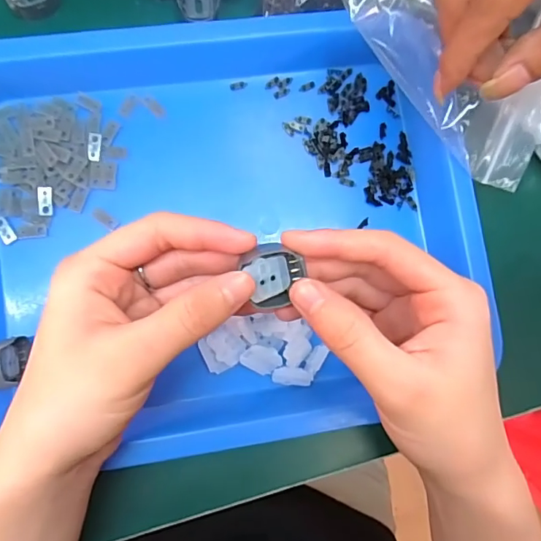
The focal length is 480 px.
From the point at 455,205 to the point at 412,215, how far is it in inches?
1.06

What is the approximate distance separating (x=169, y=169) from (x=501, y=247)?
20.7 cm

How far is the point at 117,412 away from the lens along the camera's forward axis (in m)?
0.18

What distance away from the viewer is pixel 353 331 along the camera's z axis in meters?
0.19

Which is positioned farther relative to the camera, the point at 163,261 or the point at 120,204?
the point at 120,204

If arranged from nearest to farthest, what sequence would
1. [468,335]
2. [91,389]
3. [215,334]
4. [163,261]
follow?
1. [91,389]
2. [468,335]
3. [163,261]
4. [215,334]

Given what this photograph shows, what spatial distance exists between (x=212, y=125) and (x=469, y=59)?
14.3cm

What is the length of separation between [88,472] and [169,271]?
3.60 inches

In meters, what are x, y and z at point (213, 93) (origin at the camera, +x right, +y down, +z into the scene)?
(-0.034, -0.106, 0.284)

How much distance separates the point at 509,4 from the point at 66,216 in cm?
23.5

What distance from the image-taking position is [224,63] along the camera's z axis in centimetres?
28.4

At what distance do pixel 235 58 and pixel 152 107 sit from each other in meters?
0.06

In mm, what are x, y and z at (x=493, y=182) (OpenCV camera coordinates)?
(121, -48, 264)

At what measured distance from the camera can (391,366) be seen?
188mm

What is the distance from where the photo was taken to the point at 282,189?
0.28 metres

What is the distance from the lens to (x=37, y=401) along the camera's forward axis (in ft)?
0.59

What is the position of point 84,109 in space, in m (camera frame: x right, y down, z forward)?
(-0.108, -0.093, 0.273)

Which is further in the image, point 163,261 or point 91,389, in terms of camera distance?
point 163,261

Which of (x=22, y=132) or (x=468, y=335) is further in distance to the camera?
(x=22, y=132)

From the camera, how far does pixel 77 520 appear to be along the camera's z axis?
0.733 feet

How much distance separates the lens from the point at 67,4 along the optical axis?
285 millimetres

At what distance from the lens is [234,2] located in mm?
293

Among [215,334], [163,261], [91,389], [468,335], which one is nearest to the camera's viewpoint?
[91,389]
